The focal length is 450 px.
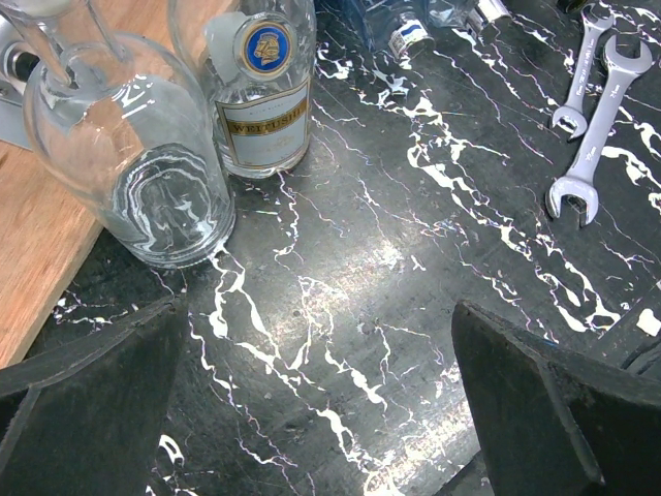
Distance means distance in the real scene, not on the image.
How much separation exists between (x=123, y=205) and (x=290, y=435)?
0.19 m

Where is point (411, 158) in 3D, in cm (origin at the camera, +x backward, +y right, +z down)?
(-39.1, 7.1, -7.8)

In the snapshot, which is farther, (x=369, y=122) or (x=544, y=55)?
(x=544, y=55)

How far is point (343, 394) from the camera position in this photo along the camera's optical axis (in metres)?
0.32

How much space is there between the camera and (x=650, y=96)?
0.43 metres

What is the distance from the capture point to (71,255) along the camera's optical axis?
1.076 feet

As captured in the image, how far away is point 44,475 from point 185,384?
25.5cm

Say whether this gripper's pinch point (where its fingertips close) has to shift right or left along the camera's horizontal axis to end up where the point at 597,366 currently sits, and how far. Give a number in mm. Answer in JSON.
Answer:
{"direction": "right", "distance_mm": 57}

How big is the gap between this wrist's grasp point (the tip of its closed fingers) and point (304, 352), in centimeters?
18.9

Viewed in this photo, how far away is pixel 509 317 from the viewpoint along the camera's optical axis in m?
0.35

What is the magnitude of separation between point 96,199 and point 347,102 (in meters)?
0.24

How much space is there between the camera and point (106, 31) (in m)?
0.18

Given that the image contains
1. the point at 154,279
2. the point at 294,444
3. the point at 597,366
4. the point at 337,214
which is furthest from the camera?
the point at 337,214

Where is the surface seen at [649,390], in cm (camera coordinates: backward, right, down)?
(-7.5, 5.4, 2.4)

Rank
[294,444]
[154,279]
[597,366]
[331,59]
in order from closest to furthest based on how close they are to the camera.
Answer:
[597,366]
[294,444]
[154,279]
[331,59]

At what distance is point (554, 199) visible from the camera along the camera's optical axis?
377mm

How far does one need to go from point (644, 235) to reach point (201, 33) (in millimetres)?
380

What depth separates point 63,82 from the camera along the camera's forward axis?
0.634 feet

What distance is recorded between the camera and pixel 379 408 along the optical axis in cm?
31.8

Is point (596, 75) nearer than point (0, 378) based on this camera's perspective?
No

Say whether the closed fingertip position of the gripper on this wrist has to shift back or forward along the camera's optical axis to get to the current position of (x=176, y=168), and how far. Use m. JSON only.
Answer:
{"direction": "forward", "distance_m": 0.096}

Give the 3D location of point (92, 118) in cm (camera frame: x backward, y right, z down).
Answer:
(-20.7, -11.2, -6.1)

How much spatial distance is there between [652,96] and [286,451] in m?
0.46

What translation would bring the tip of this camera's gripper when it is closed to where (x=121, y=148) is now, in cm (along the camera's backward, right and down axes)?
(-7.0, -9.9, -6.8)

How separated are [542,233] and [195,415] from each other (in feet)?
1.01

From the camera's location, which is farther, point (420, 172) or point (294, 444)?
point (420, 172)

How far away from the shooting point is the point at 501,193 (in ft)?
1.26
